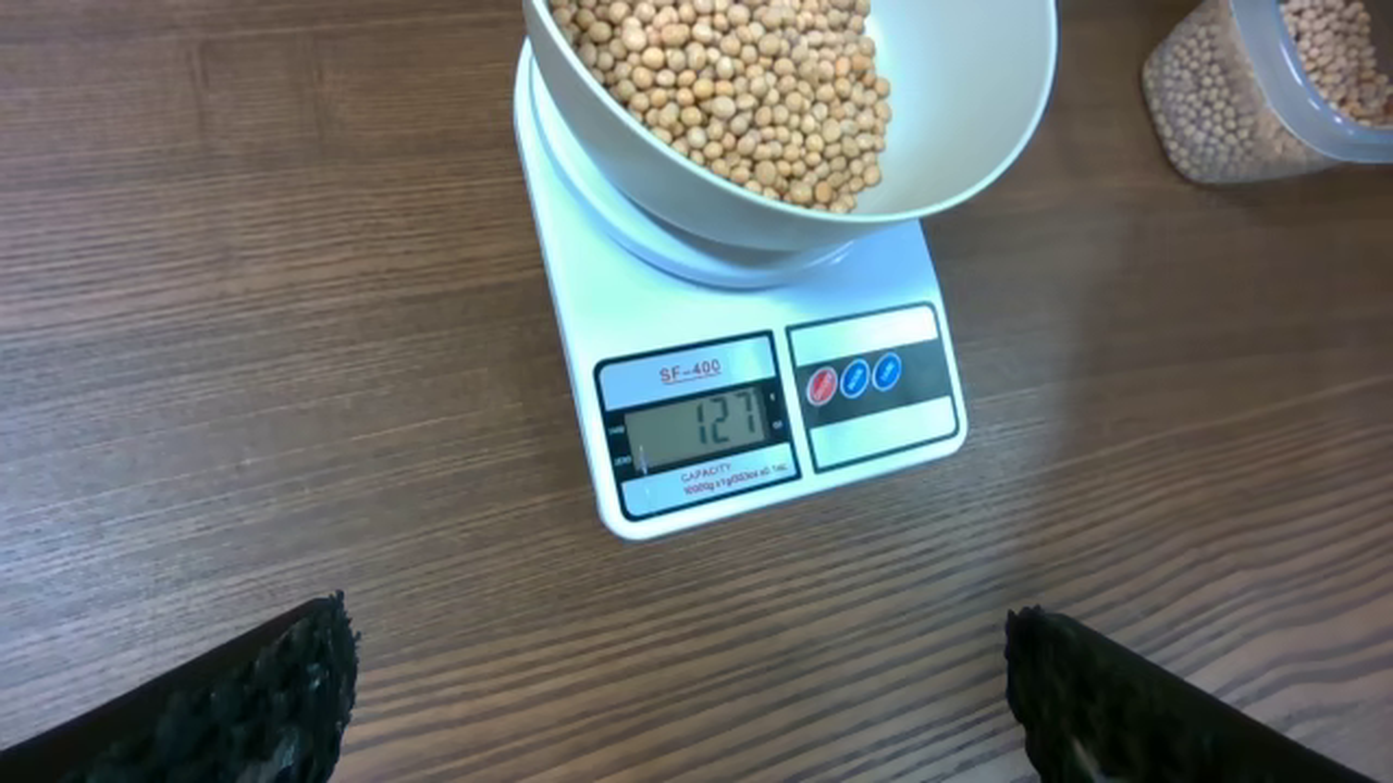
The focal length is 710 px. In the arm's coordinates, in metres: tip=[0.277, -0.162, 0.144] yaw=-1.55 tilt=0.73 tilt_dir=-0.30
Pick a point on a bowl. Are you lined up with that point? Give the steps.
Bowl: pixel (971, 151)
Spot straight below the gripper: (571, 591)
Error right in the picture: about 0.108 m
Error up in the picture: about 0.136 m
Picture right, in the arm's axes = (cos(yaw), sin(yaw)) = (cos(-1.55), sin(-1.55)) = (0.021, -1.000)
Picture up, in the arm's axes = (-sin(yaw), cos(yaw)) = (1.000, 0.021)
Move = error right * picture right + error up * picture up = 0.108 * (0.021, -1.000) + 0.136 * (1.000, 0.021) = (0.138, -0.105) m
Goal = tip + move = (0.277, -0.162) + (0.138, -0.105) = (0.415, -0.267) m
Distance to move = sqrt(0.138^2 + (-0.105)^2) = 0.173 m
Lined up (within 0.02 m)? 0.173 >= 0.02, so no
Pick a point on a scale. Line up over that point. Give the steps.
Scale: pixel (760, 414)
Spot straight below the gripper: (571, 591)
Error right in the picture: about 0.063 m
Error up in the picture: about 0.063 m
Picture right, in the arm's axes = (cos(yaw), sin(yaw)) = (cos(-1.55), sin(-1.55)) = (0.021, -1.000)
Picture up, in the arm's axes = (-sin(yaw), cos(yaw)) = (1.000, 0.021)
Move = error right * picture right + error up * picture up = 0.063 * (0.021, -1.000) + 0.063 * (1.000, 0.021) = (0.064, -0.062) m
Goal = tip + move = (0.277, -0.162) + (0.064, -0.062) = (0.341, -0.224) m
Distance to move = sqrt(0.064^2 + (-0.062)^2) = 0.089 m
Already lined up (within 0.02 m)? 0.089 >= 0.02, so no
